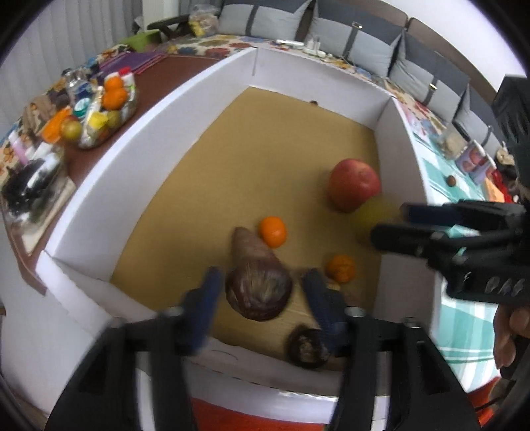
On a mirror-reversed display of this view, which side of the yellow-green fruit at (381, 214) would the small round orange fruit at (273, 231) show up on, left or right?
[1] left
[2] right
Answer:
2
Looking from the camera, should the label 'the yellow-green fruit at (381, 214) is on the right of the small round orange fruit at (273, 231)' be rejected?
[1] no
[2] yes
Answer:
1
Towing the yellow-green fruit at (381, 214) and the small round orange fruit at (273, 231) away from the lens together, is the yellow-green fruit at (381, 214) the trailing one?
[1] no
[2] yes
Answer:
2
To make 'the yellow-green fruit at (381, 214) is ___ the camera than the small round orange fruit at (273, 231)' false, which would you put in the blank, closer to or farther from?
[1] farther from
[2] closer to
Answer:
1
